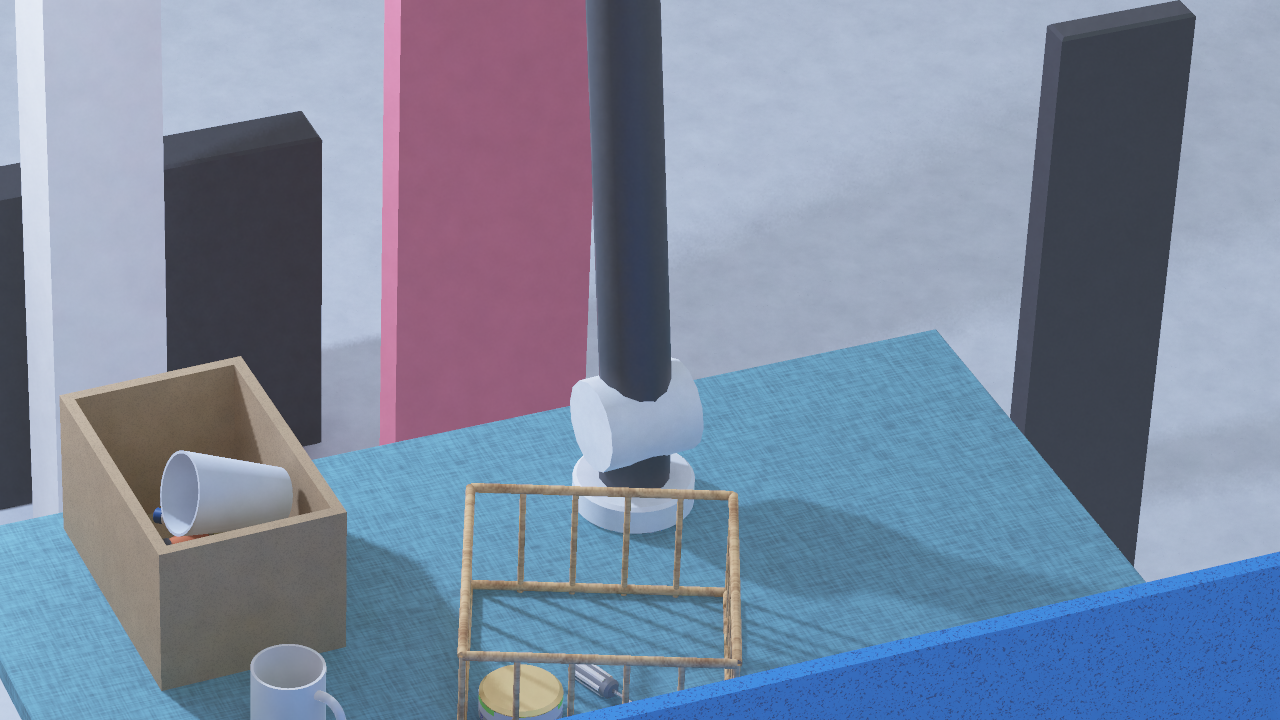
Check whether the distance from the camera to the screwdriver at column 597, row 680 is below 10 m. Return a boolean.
True
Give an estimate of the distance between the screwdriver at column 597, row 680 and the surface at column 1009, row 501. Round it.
Approx. 0.6 m
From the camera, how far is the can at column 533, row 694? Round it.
Approx. 5.1 m
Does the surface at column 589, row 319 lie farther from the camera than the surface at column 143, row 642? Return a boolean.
True
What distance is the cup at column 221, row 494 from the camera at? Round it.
Approx. 5.2 m
